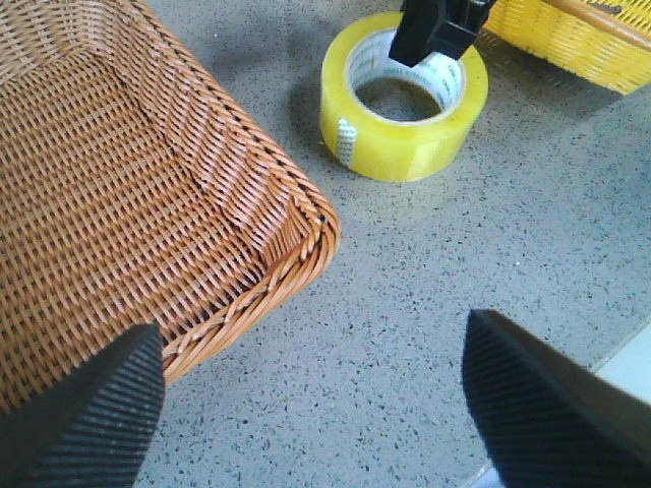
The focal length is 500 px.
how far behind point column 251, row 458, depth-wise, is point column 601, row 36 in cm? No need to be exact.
10 cm
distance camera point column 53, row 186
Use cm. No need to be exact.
34 cm
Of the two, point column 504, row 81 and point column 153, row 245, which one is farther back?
point column 504, row 81
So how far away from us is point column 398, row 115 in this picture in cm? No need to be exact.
39 cm
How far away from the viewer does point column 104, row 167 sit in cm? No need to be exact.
35 cm
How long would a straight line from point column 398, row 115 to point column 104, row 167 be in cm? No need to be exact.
22 cm
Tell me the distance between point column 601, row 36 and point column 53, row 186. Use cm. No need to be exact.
39 cm
